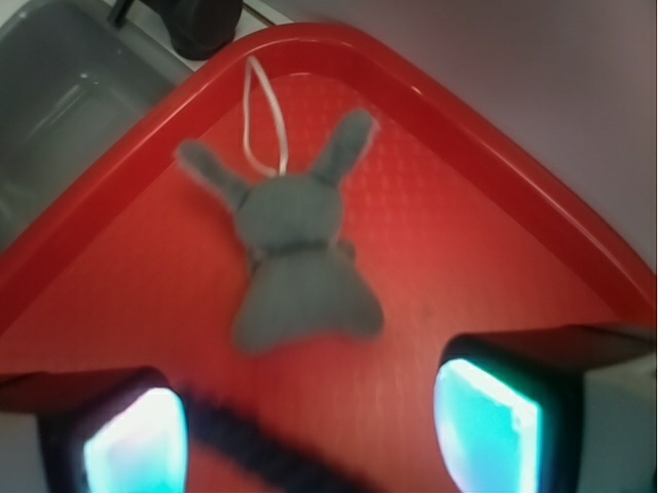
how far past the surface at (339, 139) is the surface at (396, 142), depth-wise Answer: 4.9 cm
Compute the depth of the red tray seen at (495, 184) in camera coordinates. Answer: 14.6 cm
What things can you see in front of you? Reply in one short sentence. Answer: I can see a gray long-eared plush toy with a white string loop, a red tray, part of a gray bin, a blurry dark strip, a black object at the top and two gripper fingers with glowing bluish-green pads.
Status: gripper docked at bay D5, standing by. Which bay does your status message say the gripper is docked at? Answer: Bay D5
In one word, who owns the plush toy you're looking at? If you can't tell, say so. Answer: Unknown
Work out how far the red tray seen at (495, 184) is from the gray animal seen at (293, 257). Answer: 9.9 cm
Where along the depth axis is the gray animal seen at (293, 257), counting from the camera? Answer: 11.2 cm
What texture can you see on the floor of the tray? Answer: It has a fine, bumpy, grid-like texture.
